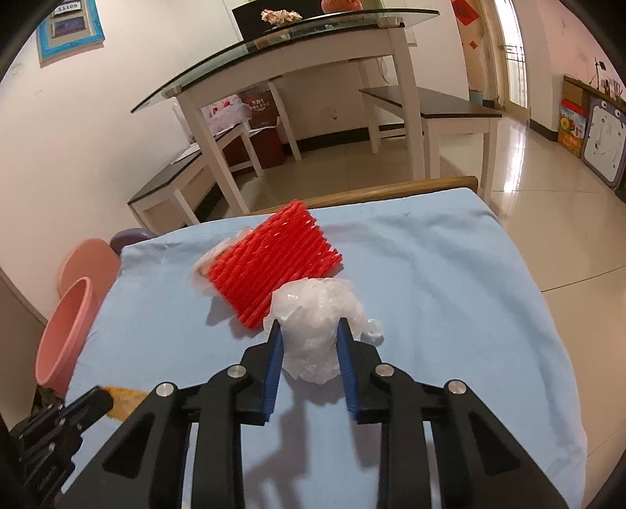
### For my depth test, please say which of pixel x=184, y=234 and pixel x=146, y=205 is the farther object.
Pixel x=146, y=205.

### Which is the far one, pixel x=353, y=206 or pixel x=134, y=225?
Pixel x=134, y=225.

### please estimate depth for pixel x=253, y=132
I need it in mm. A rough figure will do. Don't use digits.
One thousand four hundred seventy-seven millimetres.

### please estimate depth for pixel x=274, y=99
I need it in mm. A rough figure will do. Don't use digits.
One thousand three hundred fourteen millimetres.

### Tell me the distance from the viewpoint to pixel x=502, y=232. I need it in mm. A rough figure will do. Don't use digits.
One hundred sixty-one millimetres.

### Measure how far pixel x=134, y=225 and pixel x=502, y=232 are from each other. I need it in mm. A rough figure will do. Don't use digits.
One thousand two hundred forty-six millimetres.

